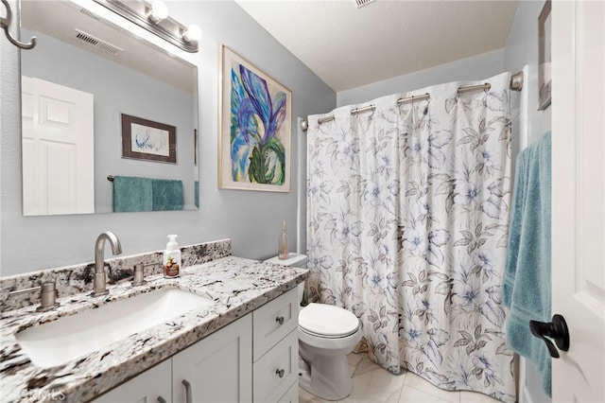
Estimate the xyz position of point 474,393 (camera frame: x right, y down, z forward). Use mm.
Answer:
(1065, 1188, 1568)

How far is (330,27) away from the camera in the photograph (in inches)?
69.5

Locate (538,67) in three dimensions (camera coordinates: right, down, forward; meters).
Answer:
(1.16, -0.66, 1.24)

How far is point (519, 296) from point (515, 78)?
4.02 feet

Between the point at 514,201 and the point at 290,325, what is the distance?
1.16 meters

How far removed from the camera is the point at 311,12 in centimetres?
163

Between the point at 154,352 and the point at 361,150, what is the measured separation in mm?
1739

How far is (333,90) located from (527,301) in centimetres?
242

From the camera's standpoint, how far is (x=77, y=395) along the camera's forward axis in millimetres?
436

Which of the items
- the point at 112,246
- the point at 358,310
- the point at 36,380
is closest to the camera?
the point at 36,380

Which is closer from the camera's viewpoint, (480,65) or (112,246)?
(112,246)

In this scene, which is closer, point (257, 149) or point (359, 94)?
point (257, 149)

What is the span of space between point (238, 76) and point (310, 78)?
3.21 feet

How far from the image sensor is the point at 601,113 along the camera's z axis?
441 millimetres

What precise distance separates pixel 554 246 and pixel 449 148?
1.15 m

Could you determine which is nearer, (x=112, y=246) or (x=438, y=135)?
(x=112, y=246)

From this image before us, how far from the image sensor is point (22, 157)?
781 millimetres

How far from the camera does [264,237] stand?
5.84 ft

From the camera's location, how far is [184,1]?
1255 mm

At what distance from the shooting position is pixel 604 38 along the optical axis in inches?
17.1

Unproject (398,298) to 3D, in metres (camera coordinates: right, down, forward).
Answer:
(0.67, 0.68, 1.77)

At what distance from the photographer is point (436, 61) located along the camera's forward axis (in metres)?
2.21

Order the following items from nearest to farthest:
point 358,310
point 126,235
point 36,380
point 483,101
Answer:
point 36,380
point 126,235
point 483,101
point 358,310
